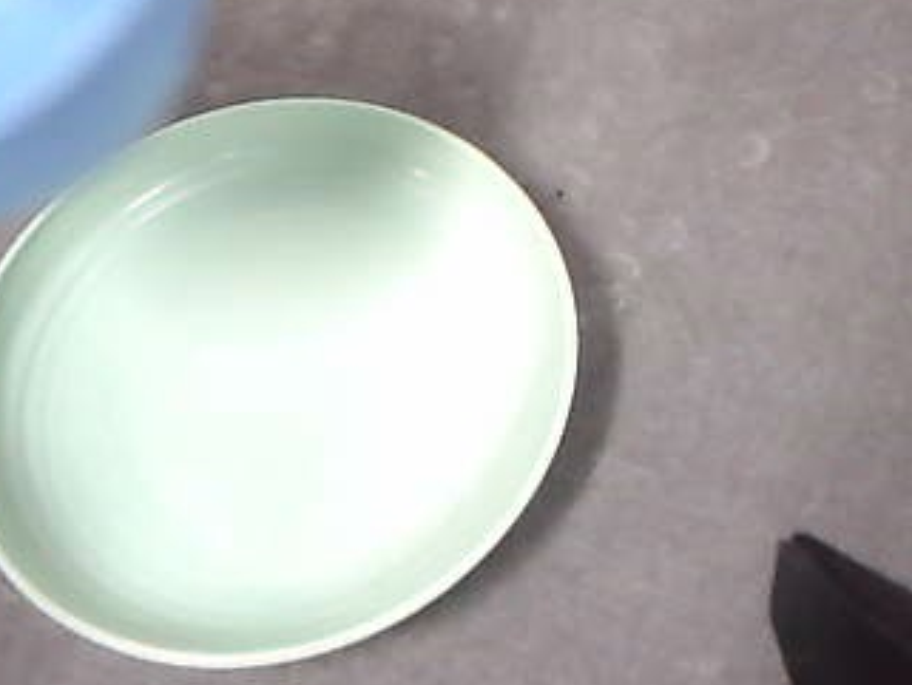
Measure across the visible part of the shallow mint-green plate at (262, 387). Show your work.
Physical span ≈ 19.5 cm
Opposite edges: (7, 572), (525, 197)
Span in the image = √((525 − 7)² + (572 − 197)²) = 639 px
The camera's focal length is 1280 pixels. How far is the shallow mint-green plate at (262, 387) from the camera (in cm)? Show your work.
Depth = focal length × physical span / span in the image = 1280 × 19.5 / 639 = 39.1 cm
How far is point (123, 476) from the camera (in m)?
0.406
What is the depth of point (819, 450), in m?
0.370
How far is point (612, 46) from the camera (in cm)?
46.5
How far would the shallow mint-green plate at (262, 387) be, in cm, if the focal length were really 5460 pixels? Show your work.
Depth = focal length × physical span / span in the image = 5460 × 19.5 / 639 = 166.6 cm
